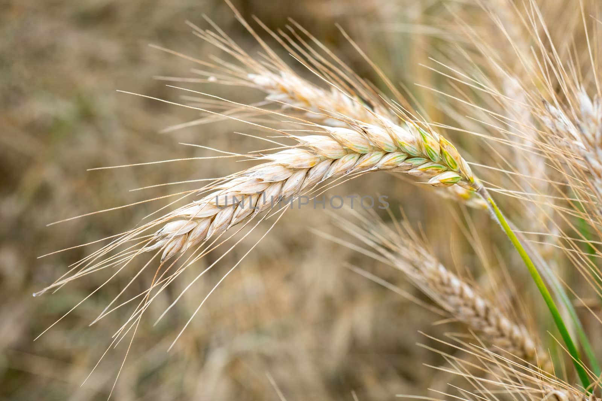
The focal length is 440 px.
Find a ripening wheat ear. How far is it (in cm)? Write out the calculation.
Location: (320, 99)
Endpoints: (192, 24), (486, 205)
Apparent size = √((486 − 192)² + (205 − 24)²) = 345 px
Real size ≈ 11.3 cm
Depth = focal length × real size ÷ apparent size = 440 × 11.3 ÷ 345 = 14.4 cm
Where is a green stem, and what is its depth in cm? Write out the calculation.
Location: (540, 287)
Endpoints: (483, 186), (589, 385)
Apparent size = √((589 − 483)² + (385 − 186)²) = 225 px
Real size ≈ 5.8 cm
Depth = focal length × real size ÷ apparent size = 440 × 5.8 ÷ 225 = 11.3 cm
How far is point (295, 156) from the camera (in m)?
0.10
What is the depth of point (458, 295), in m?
0.15
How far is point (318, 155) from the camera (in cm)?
10.6
